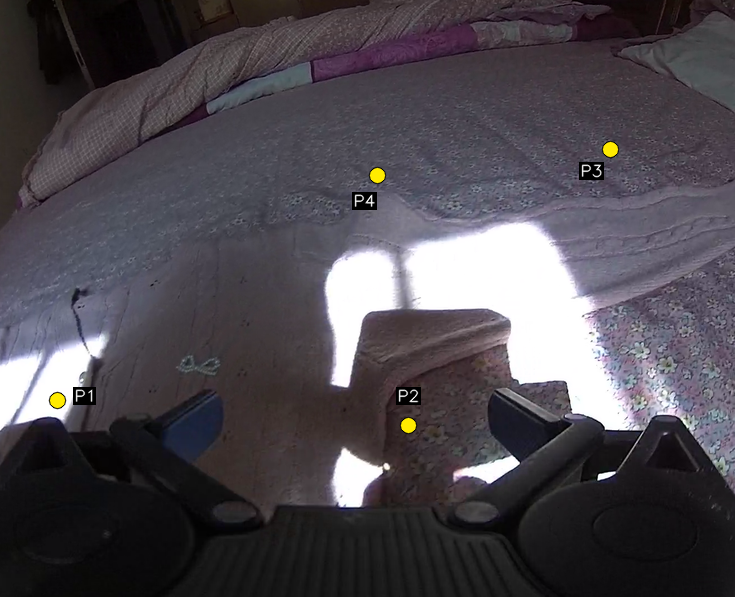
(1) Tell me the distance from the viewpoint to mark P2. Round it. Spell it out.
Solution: twenty centimetres
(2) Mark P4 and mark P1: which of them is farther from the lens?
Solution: mark P4
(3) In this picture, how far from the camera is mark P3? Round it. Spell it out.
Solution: thirty-seven centimetres
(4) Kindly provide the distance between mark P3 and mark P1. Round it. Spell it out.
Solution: fifty-eight centimetres
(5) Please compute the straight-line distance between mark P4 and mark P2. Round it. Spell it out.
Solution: twenty-eight centimetres
